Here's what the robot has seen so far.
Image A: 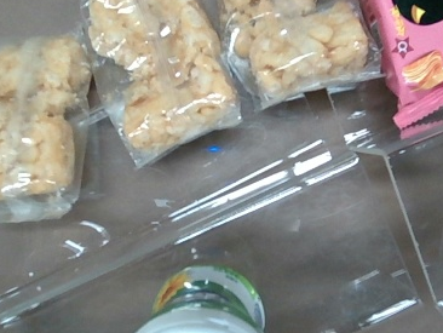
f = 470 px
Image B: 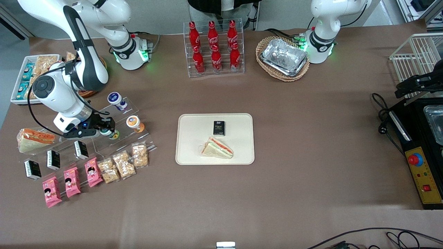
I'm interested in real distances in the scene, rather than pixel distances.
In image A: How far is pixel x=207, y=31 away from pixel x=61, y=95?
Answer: 8.9 cm
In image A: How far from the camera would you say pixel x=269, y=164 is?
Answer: 29.4 cm
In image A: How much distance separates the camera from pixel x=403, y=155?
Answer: 29.2 cm
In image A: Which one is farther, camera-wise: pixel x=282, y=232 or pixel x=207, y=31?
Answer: pixel x=282, y=232
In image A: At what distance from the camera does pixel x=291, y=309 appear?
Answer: 29.7 cm
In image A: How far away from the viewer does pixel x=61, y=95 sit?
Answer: 26.5 cm
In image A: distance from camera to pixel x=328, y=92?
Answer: 28.8 cm
